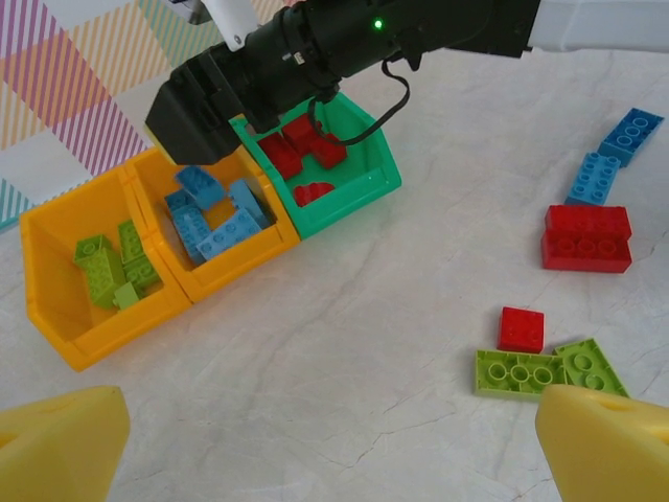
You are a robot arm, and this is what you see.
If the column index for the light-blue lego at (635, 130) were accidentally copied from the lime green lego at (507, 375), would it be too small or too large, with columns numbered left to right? Too small
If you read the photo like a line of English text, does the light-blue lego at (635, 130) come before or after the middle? After
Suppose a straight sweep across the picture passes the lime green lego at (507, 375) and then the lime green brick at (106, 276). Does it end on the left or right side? Left
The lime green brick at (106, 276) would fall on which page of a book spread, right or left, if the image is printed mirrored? Right
